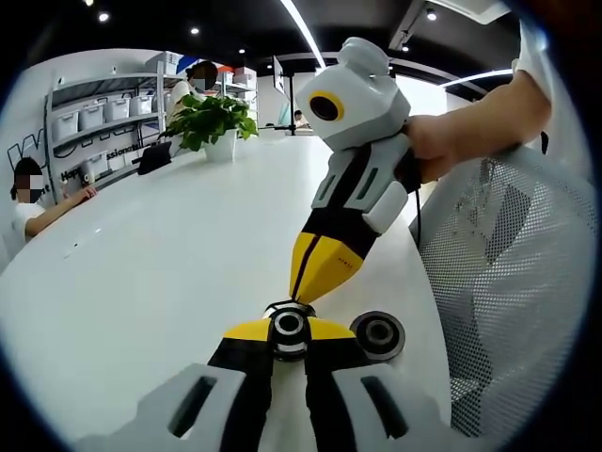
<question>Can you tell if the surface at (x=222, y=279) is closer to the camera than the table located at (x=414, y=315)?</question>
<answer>nope</answer>
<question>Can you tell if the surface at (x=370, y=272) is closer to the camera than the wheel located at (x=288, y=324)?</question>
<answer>nope</answer>
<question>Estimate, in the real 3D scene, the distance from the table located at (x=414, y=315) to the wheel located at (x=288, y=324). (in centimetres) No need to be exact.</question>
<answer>Close to 11 cm.</answer>
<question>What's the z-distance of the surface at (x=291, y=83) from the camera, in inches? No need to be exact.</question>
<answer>68 in or so.</answer>
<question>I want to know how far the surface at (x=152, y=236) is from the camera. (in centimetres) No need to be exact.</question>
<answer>It's 25 cm away.</answer>
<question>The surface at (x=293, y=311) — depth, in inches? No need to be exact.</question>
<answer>Somewhere near 5 in.</answer>
